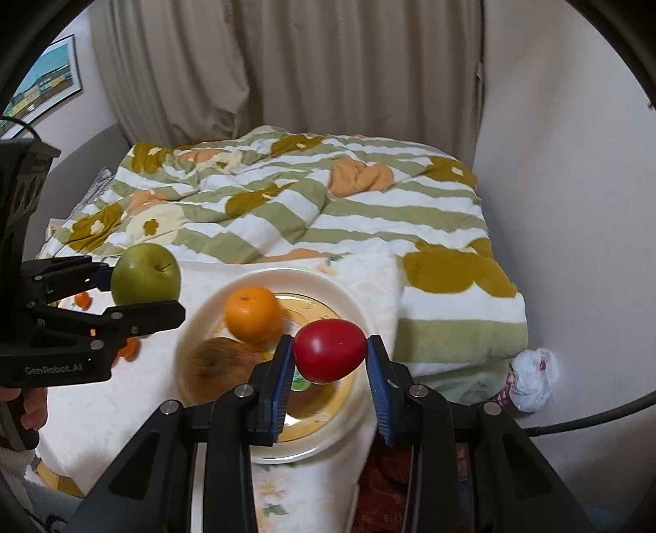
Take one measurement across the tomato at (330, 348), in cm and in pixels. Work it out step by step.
True size: about 2.8 cm
Opposite edges: (320, 319), (340, 378)
Apparent size = sqrt((340 - 320)^2 + (378 - 319)^2) = 62 px
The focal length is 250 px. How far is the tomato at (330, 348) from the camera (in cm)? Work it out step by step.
Depth = focal length * true size / apparent size = 250 * 2.8 / 62 = 11.3 cm
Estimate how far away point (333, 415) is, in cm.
19.8
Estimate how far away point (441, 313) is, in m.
0.383
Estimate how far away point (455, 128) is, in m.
0.977
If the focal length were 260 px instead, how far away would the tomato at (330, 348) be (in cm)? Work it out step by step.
Depth = focal length * true size / apparent size = 260 * 2.8 / 62 = 11.7 cm
